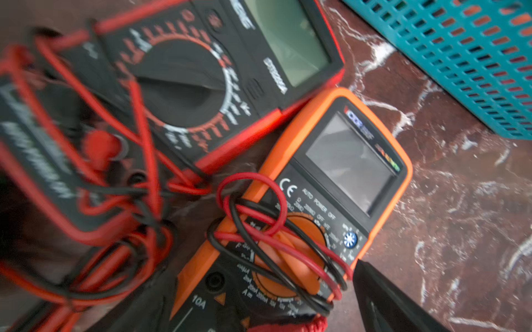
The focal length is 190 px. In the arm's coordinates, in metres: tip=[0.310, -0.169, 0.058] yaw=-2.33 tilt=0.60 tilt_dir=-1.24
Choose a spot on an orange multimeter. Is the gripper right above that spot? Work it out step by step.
Orange multimeter: at (331, 183)
Going straight down, the gripper lands at: (265, 270)
Gap right in the picture ≈ 0.041 m
Gap up in the picture ≈ 0.041 m
Picture right, in the arm's axes = (cos(yaw), sin(yaw)) = (cos(-2.33), sin(-2.33)) = (-0.688, -0.725)
Picture up, in the arm's axes = (-sin(yaw), cos(yaw)) = (0.725, -0.688)
Move = gap right × picture right + gap up × picture up = 0.041 × (-0.688, -0.725) + 0.041 × (0.725, -0.688) = (0.002, -0.058) m
New position = tip + move = (0.310, -0.169) + (0.002, -0.058) = (0.312, -0.227) m
Length of the move = √(0.002² + (-0.058)²) = 0.058 m
Lined up (within 0.02 m)? 0.058 ≥ 0.02, so no
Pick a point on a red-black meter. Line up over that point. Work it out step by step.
Red-black meter: at (219, 71)
Going straight down, the gripper lands at: (265, 270)
Gap right in the picture ≈ -0.023 m
Gap up in the picture ≈ 0.100 m
Picture right, in the arm's axes = (cos(yaw), sin(yaw)) = (cos(-2.33), sin(-2.33)) = (-0.688, -0.725)
Picture up, in the arm's axes = (-sin(yaw), cos(yaw)) = (0.725, -0.688)
Move = gap right × picture right + gap up × picture up = -0.023 × (-0.688, -0.725) + 0.100 × (0.725, -0.688) = (0.088, -0.052) m
New position = tip + move = (0.310, -0.169) + (0.088, -0.052) = (0.398, -0.221) m
Length of the move = √(0.088² + (-0.052)²) = 0.102 m
Lined up before the move (within 0.02 m)? 0.102 ≥ 0.02, so no
